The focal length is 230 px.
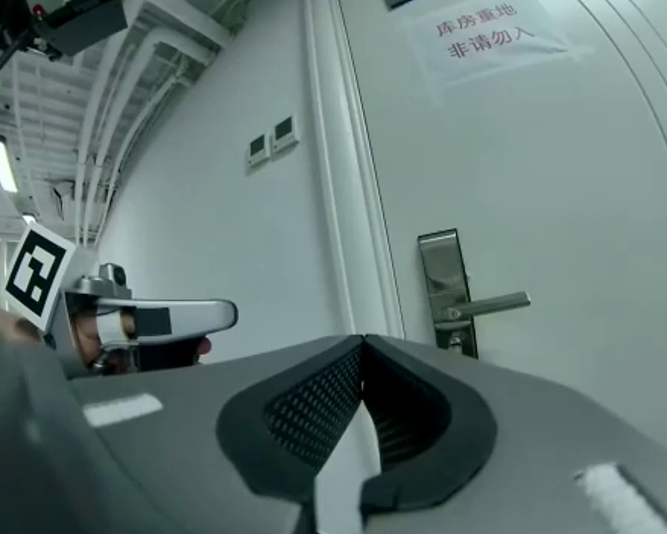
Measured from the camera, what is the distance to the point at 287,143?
0.527 meters

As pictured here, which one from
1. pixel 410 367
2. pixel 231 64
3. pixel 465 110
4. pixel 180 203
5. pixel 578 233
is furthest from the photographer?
pixel 180 203

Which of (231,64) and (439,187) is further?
(231,64)

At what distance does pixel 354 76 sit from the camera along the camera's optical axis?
1.356ft

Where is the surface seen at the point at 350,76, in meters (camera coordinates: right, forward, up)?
(0.027, 0.416, 0.433)

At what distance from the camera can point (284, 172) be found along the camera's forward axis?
548 millimetres

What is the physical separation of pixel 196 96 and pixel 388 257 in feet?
4.034

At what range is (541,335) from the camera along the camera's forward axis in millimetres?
285

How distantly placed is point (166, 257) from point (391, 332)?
118.8 centimetres

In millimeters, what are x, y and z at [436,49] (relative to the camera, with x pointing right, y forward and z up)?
(199, 303, 432)

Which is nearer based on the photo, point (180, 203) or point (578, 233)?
point (578, 233)

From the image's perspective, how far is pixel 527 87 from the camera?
228 mm

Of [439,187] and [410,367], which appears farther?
[439,187]

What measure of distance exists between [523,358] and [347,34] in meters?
0.821

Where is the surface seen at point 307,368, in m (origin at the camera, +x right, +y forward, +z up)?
(-0.009, 0.081, -0.036)

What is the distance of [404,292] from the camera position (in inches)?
16.20

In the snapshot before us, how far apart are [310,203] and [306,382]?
1.546 ft

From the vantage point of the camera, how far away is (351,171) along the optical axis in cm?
43.3

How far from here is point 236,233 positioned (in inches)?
26.93

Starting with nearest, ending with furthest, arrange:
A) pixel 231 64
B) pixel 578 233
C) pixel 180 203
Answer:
pixel 578 233 < pixel 231 64 < pixel 180 203

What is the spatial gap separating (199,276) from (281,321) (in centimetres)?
47.2

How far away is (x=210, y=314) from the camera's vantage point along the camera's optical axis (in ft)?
0.586

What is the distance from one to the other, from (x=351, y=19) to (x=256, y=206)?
588 mm
